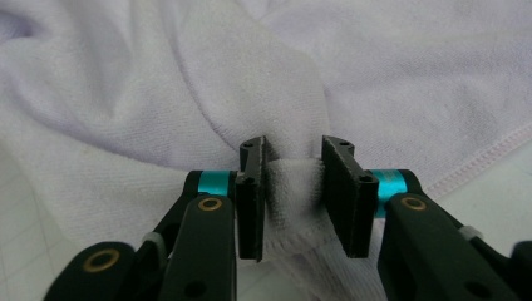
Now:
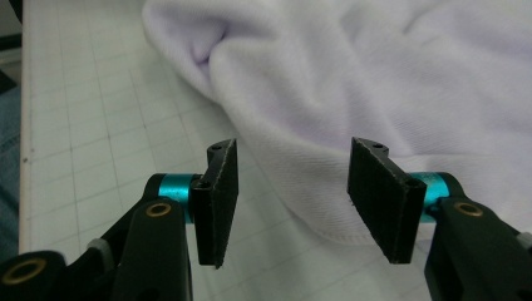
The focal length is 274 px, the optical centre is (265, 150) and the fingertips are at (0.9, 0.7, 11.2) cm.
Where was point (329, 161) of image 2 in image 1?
[128, 188]
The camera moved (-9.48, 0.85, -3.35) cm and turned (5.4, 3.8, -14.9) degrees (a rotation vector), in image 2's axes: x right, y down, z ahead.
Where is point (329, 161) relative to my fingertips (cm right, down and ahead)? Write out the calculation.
In image 1: (128, 188)
Lens distortion: small
Without the rotation = (128, 188) rotated by (-5.4, -3.8, 14.9) degrees = (94, 175)
Disparity in x = 94 - 329 = -235 px
Pixels from centre = 94 - 265 = -171 px
Depth = (focal length * move right - pixels from centre * move ahead) / disparity = (274 * (-9.48) - (-171) * (-3.35)) / (-235) = (-2597.52 - 572.85) / (-235) = -3170.37 / (-235) = 13.5 cm
Right of the camera = (x - centre x) * depth / focal length = (329 - 265) * 13.5 / 274 = 3.2 cm
Down from the camera = (y - centre y) * depth / focal length = (161 - 150) * 13.5 / 274 = 0.5 cm
Offset = (right, down, depth) - fingertips = (3.2, 0.5, 13.5) - (0.9, 0.7, 11.2) = (2.3, -0.2, 2.3) cm
Between the fingers? no
